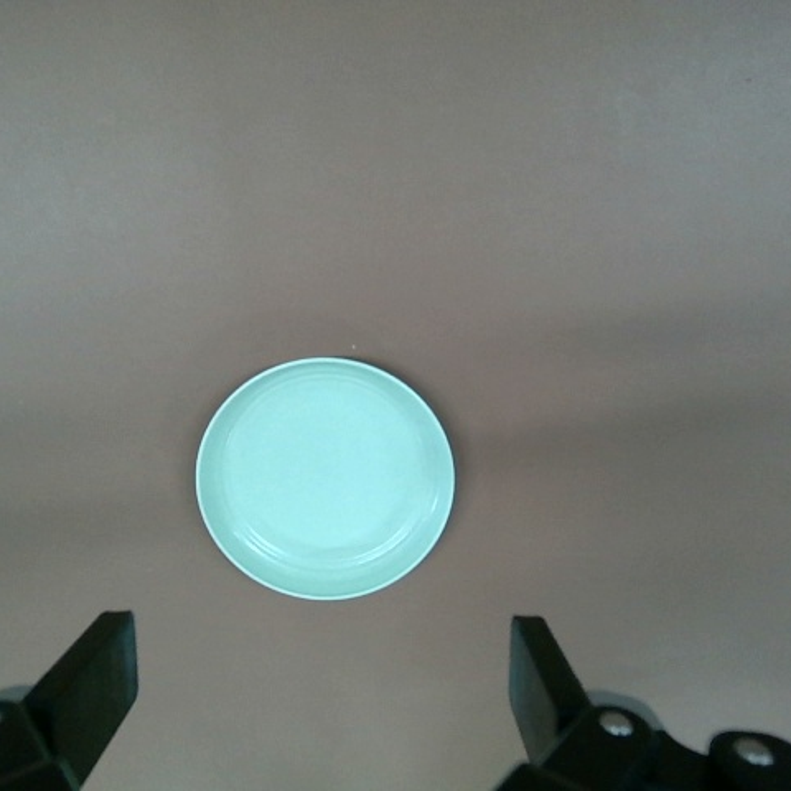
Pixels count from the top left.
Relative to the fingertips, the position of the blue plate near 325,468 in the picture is higher.
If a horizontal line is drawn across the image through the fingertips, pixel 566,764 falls below it.
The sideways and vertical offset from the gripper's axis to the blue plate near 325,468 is 2.2 cm left and 3.5 cm down.
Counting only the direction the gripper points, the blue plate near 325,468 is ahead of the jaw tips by 33.7 cm.
